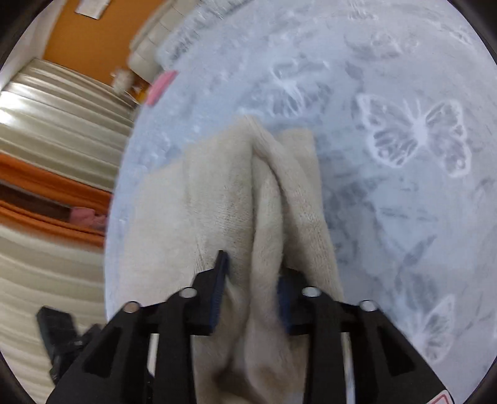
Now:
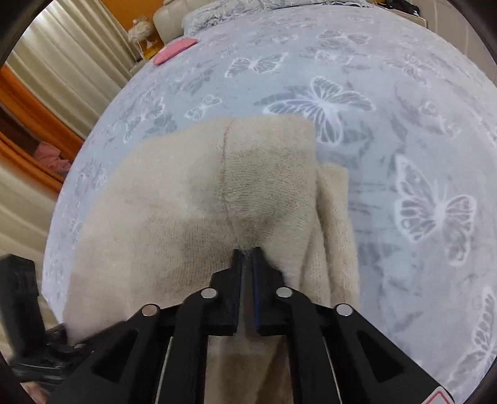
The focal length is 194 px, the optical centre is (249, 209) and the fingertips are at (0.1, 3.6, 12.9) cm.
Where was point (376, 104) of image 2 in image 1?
[328, 60]
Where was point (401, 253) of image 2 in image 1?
[387, 181]
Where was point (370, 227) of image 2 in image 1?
[348, 169]
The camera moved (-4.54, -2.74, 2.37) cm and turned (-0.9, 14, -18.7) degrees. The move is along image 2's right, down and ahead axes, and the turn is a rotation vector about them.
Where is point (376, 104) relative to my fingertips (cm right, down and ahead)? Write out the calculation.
Same point in image 1: (328, 60)
Lens distortion: large, but it has little effect on this depth
With the camera's turn undone = (328, 60) rotated by (0.9, -14, 18.7) degrees = (318, 92)
Disparity in x = 318 - 376 = -58 px
Pixels from centre = 318 - 249 = 69 px
Depth = (focal length * move right - pixels from centre * move ahead) / disparity = (194 * (-4.54) - 69 * 2.37) / (-58) = (-880.76 - 163.53) / (-58) = -1044.29 / (-58) = 18.0 cm
Right of the camera: about 16.2 cm
Down from the camera: about -13.4 cm
Offset = (right, down, depth) - fingertips = (16.2, -13.4, 18.0) - (0.1, 3.6, 12.9) = (16.1, -17.0, 5.1) cm
Between the fingers? no
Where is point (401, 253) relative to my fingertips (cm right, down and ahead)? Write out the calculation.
Same point in image 1: (387, 181)
Lens distortion: too large to triangulate
Depth by eye: about 11.3 cm
Right of the camera: about 11.9 cm
Down from the camera: about 3.4 cm
Offset = (right, down, depth) - fingertips = (11.9, 3.4, 11.3) - (0.1, 3.6, 12.9) = (11.8, -0.2, -1.6) cm
Between the fingers? no
